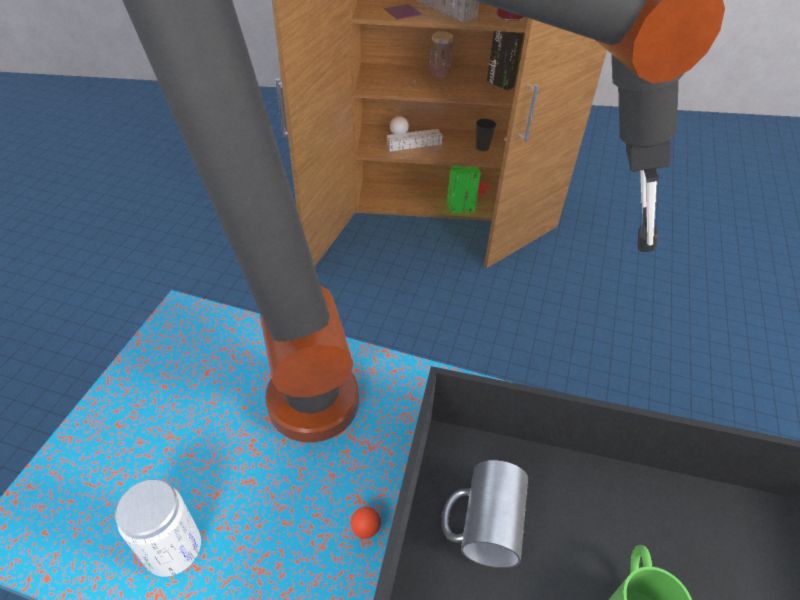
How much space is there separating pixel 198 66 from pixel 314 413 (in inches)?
20.74

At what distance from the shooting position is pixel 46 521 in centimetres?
78.8

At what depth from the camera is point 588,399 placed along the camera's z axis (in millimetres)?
801

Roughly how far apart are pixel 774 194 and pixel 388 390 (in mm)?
2165

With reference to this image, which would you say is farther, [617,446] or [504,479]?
[617,446]

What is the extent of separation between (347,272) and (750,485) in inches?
55.07

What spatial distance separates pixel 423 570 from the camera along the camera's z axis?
2.483 ft

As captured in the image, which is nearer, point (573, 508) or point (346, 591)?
point (346, 591)

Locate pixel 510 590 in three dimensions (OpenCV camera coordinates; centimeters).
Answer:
(13.6, 35.8, 74.3)

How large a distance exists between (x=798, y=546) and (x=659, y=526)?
0.585 feet

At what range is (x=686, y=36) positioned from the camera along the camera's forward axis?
0.641m

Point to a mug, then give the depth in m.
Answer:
[492, 515], 0.734 m

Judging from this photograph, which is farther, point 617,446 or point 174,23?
point 617,446

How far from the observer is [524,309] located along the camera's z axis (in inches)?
75.93

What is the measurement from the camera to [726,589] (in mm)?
752

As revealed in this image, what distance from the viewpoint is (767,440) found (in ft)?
2.511

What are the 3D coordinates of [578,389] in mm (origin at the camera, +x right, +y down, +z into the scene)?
(509, 255, 1720)

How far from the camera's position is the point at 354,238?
2.141 meters
